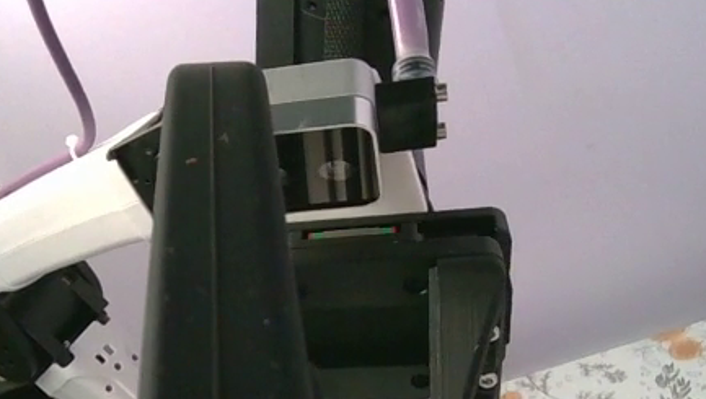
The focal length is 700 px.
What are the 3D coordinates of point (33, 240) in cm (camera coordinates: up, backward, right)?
(-2.3, -40.0, -19.4)

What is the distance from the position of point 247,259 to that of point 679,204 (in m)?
0.75

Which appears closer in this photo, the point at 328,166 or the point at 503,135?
the point at 328,166

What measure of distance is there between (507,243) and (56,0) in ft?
1.97

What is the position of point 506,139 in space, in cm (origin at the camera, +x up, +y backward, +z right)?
(5.6, -72.8, 14.4)

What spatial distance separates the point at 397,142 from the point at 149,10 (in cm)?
55.5

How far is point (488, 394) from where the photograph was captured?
0.23 metres

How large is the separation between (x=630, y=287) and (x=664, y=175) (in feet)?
0.41

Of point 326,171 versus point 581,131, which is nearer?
point 326,171

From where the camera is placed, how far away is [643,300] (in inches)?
31.09

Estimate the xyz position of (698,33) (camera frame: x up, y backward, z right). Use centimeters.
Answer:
(14.0, -68.4, 29.3)

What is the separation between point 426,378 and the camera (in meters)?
0.25

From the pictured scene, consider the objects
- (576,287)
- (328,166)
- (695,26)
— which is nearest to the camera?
(328,166)

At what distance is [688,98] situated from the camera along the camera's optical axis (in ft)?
2.32

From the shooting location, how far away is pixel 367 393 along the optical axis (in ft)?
0.83

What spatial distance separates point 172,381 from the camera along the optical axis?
2.27 inches

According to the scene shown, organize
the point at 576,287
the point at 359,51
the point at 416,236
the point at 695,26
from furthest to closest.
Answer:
the point at 576,287, the point at 695,26, the point at 359,51, the point at 416,236

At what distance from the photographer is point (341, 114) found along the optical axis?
0.18m

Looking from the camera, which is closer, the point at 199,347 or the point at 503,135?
the point at 199,347

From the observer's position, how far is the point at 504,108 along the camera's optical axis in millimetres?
716

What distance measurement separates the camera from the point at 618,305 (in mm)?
794

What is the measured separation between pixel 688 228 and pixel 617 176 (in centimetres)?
9.3
